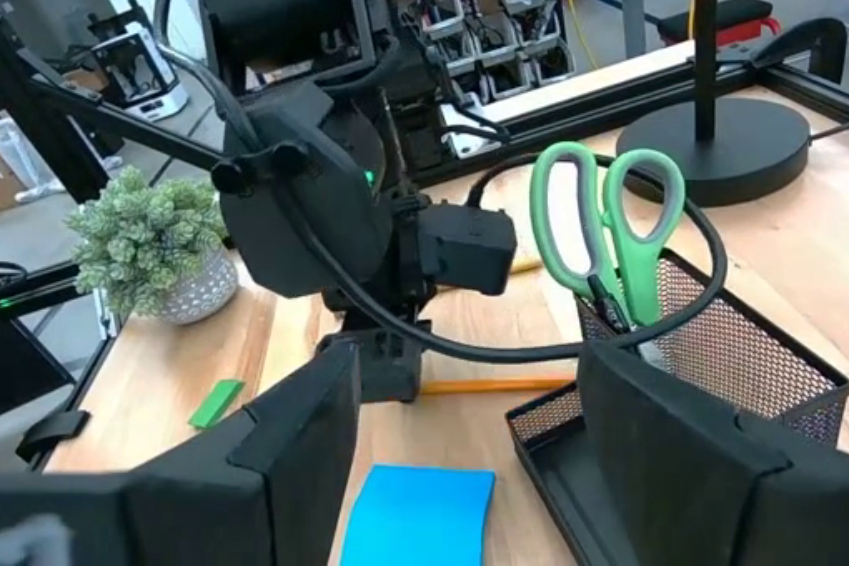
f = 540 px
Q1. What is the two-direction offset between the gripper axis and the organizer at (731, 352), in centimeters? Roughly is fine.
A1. 13 to the right, then 6 down

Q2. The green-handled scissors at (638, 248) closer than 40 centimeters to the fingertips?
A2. yes

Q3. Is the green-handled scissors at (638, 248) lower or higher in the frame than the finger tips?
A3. higher

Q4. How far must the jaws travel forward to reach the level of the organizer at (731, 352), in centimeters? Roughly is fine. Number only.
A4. 11

